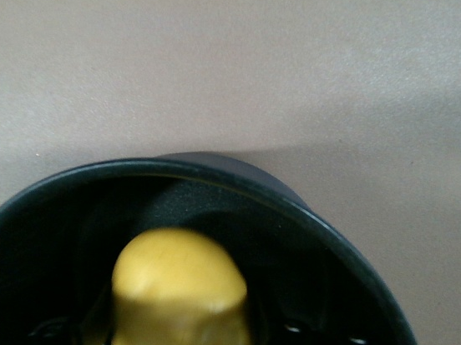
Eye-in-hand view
### Compute the distance between the fingertips and the potato seen at <179, 303>. Give it in cm. Just the number.
4.2

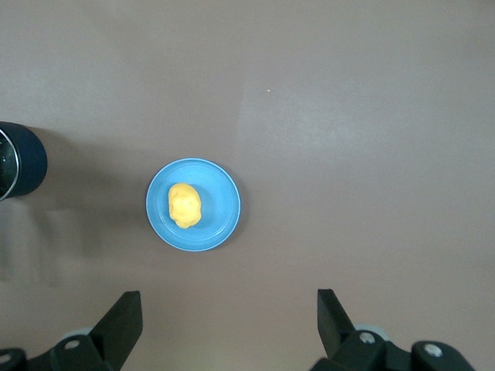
### Compute the distance between the fingertips and the potato seen at <184, 204>. Give it in cm. Just the number.
44.0

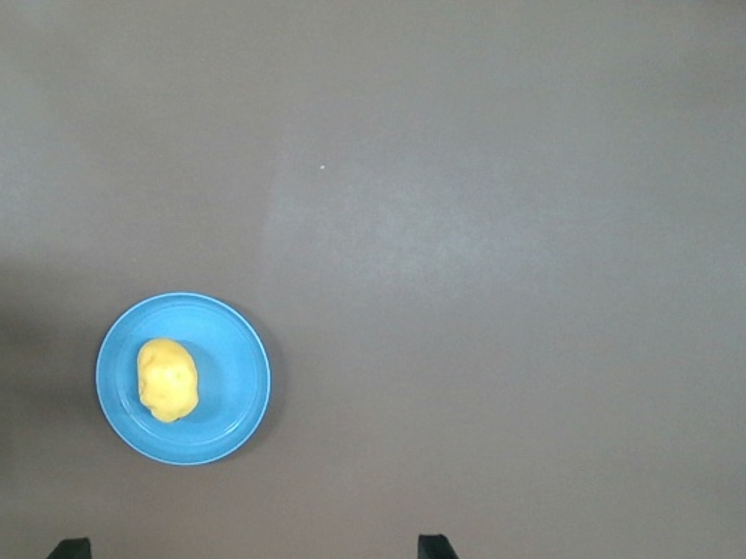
### Compute the distance between the fingertips and the potato seen at <170, 381>. Give it in cm. Just the number.
44.0

